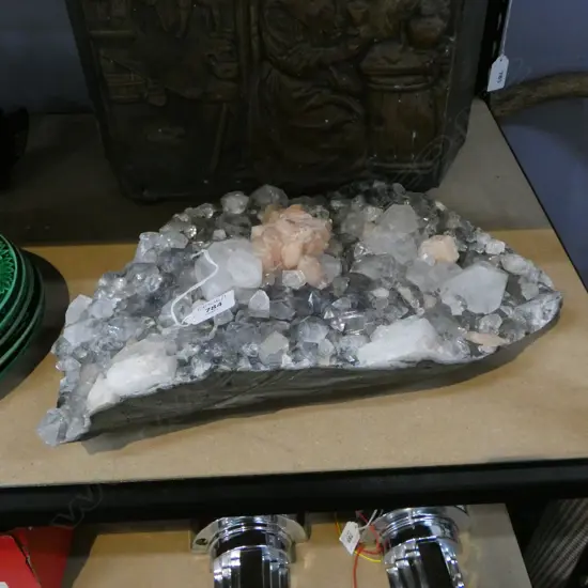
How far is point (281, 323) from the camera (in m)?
0.57
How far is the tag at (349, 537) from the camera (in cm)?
86.0
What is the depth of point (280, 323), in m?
0.57
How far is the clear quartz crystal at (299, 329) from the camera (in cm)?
61.7
